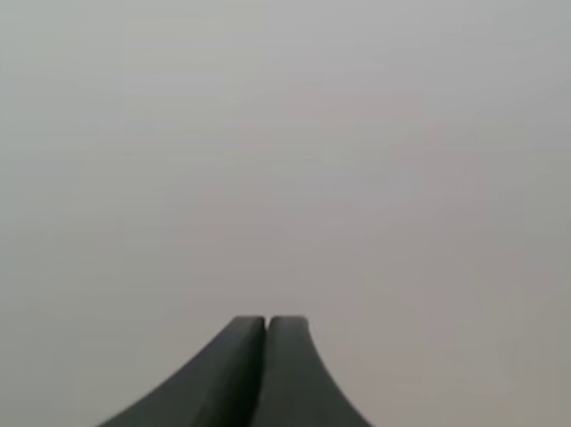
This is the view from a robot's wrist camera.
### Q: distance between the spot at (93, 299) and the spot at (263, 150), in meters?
Around 0.169 metres

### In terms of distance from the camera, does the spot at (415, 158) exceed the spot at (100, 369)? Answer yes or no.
No

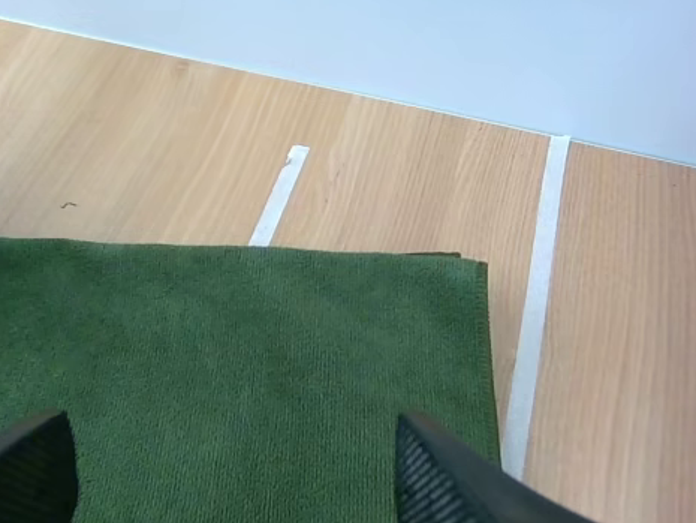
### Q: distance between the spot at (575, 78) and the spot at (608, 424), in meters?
Around 0.202 metres

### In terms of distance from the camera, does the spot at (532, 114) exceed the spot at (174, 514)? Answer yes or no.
Yes

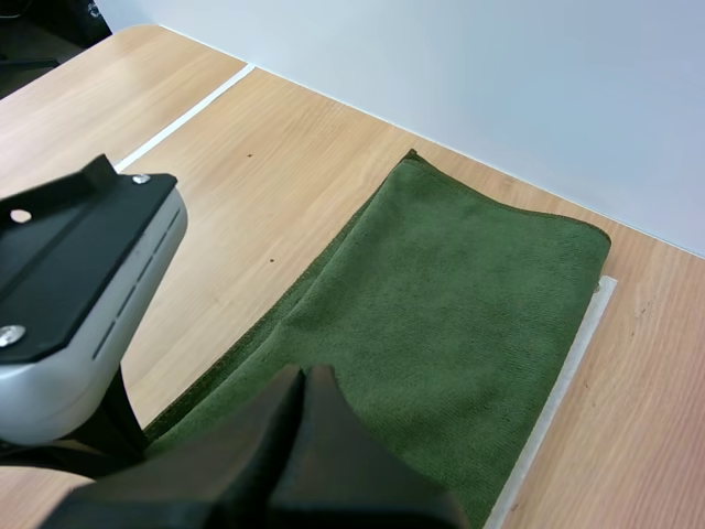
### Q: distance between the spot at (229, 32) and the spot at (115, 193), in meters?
Around 0.416 metres

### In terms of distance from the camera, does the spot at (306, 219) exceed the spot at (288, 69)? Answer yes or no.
No

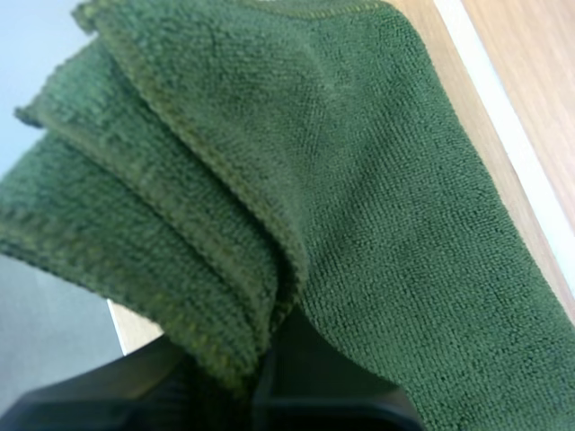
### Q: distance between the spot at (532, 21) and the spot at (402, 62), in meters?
Around 0.070 metres

